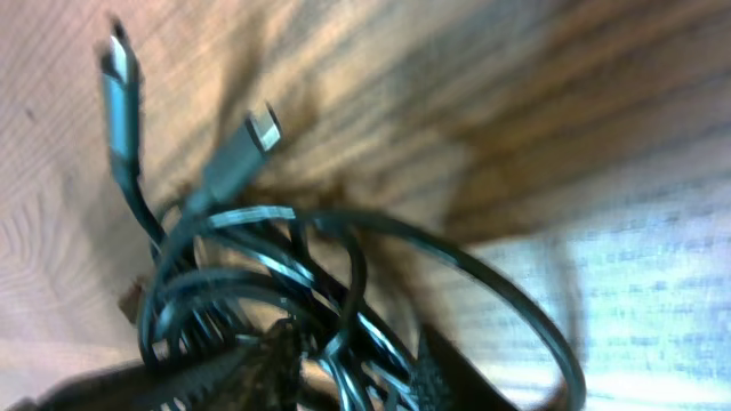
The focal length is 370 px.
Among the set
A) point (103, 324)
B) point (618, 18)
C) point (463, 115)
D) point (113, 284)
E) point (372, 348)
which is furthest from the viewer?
point (103, 324)

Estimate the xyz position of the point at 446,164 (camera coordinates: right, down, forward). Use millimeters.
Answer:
(21, -10, 94)

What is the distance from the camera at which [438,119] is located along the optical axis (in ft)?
0.295

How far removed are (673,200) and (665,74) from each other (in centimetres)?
2.6

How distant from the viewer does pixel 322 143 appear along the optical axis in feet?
0.355

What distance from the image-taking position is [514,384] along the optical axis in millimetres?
118

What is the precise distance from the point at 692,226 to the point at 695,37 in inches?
1.48

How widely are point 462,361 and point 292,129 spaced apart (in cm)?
7.7

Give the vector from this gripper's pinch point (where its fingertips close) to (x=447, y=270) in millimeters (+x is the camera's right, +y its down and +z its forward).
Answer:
(25, -15, 14)

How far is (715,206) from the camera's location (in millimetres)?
73

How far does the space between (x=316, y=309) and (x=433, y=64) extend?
76mm

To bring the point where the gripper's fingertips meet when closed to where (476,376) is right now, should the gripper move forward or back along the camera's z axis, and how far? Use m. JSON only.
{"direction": "back", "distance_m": 0.029}

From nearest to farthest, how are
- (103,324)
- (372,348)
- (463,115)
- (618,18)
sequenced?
1. (618,18)
2. (463,115)
3. (372,348)
4. (103,324)

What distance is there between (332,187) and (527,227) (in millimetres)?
56

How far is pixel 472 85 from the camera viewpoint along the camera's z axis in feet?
0.271

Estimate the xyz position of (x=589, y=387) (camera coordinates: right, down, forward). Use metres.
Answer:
(0.066, 0.053, 0.106)

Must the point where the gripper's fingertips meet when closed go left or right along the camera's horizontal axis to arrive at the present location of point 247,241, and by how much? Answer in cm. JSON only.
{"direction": "left", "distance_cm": 3.4}

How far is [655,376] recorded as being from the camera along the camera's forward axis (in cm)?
9.5

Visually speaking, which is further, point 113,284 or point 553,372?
point 113,284

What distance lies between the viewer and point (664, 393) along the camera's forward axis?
0.316ft

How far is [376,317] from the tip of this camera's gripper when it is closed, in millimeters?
13

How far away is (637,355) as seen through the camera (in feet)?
0.310

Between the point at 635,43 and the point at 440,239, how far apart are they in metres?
0.060

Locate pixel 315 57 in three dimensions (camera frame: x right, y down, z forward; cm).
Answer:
(-1.2, -3.8, 9.7)

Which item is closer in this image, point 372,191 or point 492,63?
point 492,63

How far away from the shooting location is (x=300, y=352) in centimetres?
9.2
